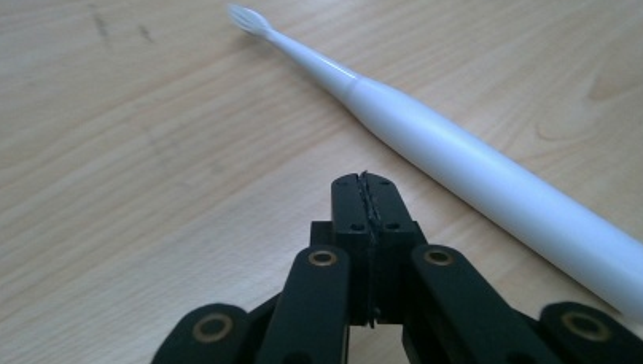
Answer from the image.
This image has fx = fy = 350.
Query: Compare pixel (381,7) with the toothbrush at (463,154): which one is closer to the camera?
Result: The toothbrush at (463,154).
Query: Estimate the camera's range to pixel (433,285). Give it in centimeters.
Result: 6 centimeters.
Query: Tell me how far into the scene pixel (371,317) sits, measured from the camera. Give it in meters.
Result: 0.08 meters.
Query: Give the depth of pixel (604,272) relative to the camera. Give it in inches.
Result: 5 inches.
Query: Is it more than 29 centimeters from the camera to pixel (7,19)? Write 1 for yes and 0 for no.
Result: 0
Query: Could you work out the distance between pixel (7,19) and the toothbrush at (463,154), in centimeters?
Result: 26 centimeters.
